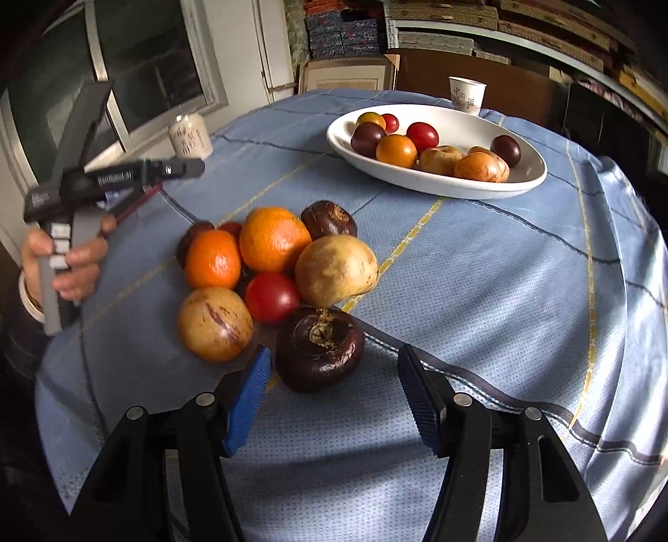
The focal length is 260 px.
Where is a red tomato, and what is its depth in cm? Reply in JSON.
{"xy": [272, 296], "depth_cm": 13.4}
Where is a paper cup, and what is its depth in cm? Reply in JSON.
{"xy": [467, 93], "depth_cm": 32.2}
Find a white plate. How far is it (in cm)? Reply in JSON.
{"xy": [462, 130], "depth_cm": 29.1}
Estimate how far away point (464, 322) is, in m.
0.135
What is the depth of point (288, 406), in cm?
11.6
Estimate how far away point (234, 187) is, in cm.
26.8
